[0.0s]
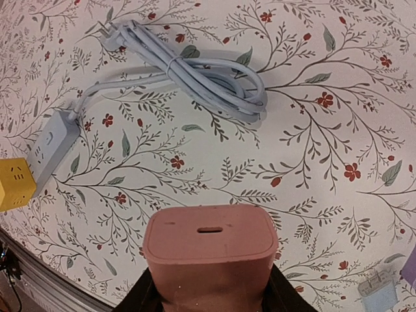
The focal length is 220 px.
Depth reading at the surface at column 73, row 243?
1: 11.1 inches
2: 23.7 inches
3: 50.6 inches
1
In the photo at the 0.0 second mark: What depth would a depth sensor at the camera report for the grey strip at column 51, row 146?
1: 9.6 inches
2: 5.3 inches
1
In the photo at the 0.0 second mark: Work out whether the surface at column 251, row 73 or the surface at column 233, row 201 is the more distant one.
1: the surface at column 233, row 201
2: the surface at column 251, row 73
1
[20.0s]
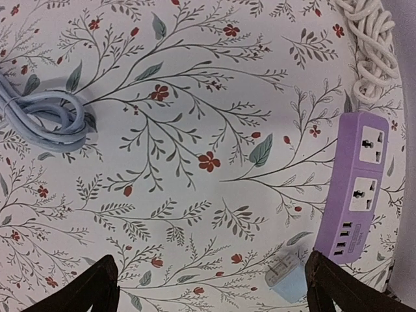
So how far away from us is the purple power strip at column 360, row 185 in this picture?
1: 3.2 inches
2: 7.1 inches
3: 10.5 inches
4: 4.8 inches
2
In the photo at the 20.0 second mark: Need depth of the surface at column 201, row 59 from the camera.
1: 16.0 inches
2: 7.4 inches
2
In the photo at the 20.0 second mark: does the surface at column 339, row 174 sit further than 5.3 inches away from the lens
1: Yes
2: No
1
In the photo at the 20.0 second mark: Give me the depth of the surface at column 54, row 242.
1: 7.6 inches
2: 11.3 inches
1
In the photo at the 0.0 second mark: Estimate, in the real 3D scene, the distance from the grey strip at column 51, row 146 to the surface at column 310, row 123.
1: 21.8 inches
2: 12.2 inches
2
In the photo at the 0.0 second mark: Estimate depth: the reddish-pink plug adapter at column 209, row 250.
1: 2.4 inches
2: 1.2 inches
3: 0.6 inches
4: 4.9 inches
1
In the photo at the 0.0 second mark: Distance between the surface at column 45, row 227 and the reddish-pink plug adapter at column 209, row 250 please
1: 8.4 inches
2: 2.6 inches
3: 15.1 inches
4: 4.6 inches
3
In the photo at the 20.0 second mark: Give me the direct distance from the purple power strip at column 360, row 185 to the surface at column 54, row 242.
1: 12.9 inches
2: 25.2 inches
1
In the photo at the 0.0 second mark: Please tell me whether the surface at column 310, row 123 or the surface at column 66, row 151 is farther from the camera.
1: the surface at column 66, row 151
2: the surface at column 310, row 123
1
